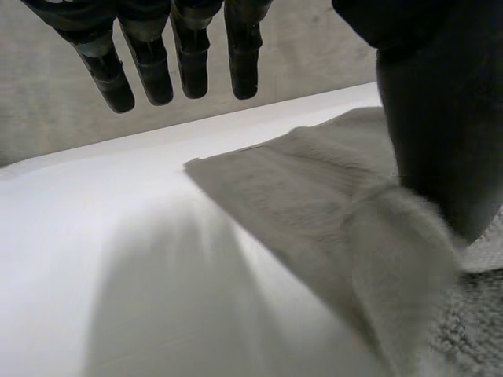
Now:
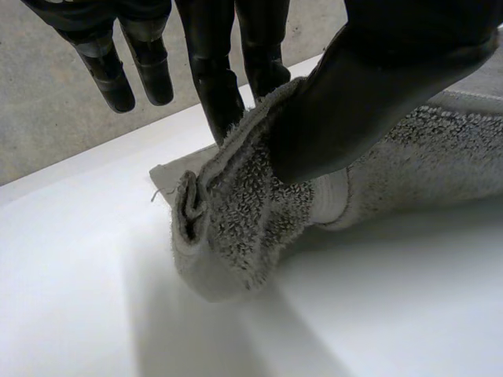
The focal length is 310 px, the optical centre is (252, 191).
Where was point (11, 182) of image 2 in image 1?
[42, 155]
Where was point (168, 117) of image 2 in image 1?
[211, 118]
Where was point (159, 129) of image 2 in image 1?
[199, 127]
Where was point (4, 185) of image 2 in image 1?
[34, 157]
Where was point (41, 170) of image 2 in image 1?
[73, 148]
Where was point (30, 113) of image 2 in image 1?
[75, 89]
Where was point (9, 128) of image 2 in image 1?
[52, 101]
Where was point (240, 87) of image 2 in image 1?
[291, 100]
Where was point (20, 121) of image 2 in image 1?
[64, 95]
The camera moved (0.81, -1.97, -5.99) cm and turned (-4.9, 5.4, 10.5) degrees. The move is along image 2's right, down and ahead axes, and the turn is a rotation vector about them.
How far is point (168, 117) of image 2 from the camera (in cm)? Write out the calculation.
In image 1: (211, 118)
Lens distortion: small
Corrected for the turn = (211, 118) rotated by (4.9, -5.4, -10.5) degrees = (164, 100)
Shift in y = 100 - 117 = -17 px
Pixels from centre = 100 - 191 = -91 px
Depth = (focal length · move down - pixels from centre · move ahead) / shift = (310 · (-1.97) - (-91) · (-5.99)) / (-17) = (-610.7 - 545.09) / (-17) = -1155.79 / (-17) = 68.0 cm
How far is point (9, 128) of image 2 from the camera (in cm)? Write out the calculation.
In image 1: (52, 101)
Lens distortion: small
Corrected for the turn = (52, 101) rotated by (4.9, -5.4, -10.5) degrees = (-15, 109)
Shift in x = -15 - 9 = -24 px
Pixels from centre = -15 - 252 = -267 px
Depth = (focal length · move right - pixels from centre · move ahead) / shift = (310 · 0.81 - (-267) · (-5.99)) / (-24) = (251.1 - 1599.33) / (-24) = -1348.23 / (-24) = 56.2 cm
